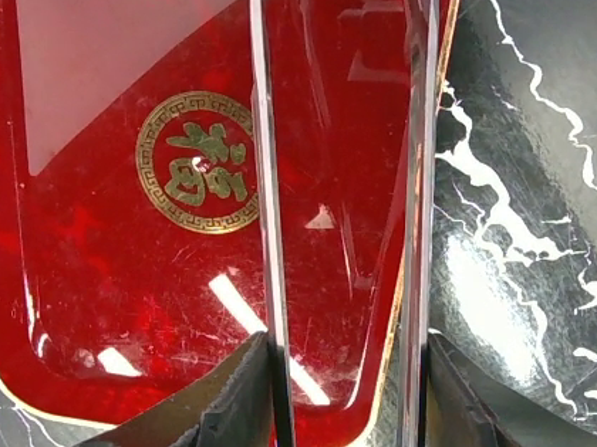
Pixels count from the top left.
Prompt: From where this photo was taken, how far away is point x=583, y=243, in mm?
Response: ~212 mm.

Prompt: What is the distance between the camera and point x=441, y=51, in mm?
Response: ~198 mm.

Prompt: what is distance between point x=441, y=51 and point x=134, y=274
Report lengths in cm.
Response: ~15.2 cm.

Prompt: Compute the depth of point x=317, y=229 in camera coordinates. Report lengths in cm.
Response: ~22.4 cm.

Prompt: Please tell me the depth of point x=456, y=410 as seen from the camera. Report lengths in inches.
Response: ~3.8 in.

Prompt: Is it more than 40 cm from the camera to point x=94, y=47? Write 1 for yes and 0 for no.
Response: 0

